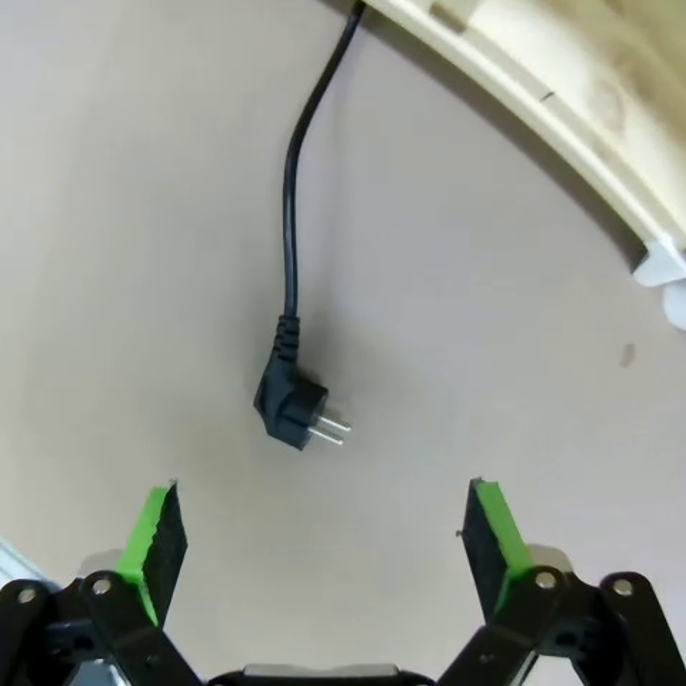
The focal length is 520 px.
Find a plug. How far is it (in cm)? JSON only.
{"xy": [289, 400], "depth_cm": 26.3}
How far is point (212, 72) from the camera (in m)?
0.27
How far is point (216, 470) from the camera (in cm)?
29.6
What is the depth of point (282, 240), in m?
0.28
